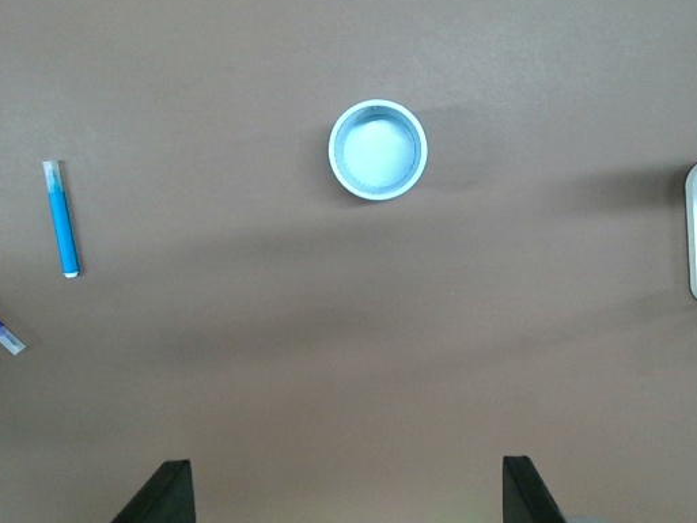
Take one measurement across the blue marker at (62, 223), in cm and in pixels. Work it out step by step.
Physical size ≈ 13.1 cm
Opposite edges: (50, 160), (72, 276)
Size in the image = √((72 − 50)² + (276 − 160)²) = 118 px
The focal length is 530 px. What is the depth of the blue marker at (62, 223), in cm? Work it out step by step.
Distance = focal length × physical size / size in the image = 530 × 13.1 / 118 = 58.8 cm
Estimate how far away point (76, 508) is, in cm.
69.0
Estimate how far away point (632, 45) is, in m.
0.543
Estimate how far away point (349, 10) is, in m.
0.538
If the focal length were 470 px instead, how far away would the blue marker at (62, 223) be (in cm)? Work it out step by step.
Distance = focal length × physical size / size in the image = 470 × 13.1 / 118 = 52.2 cm
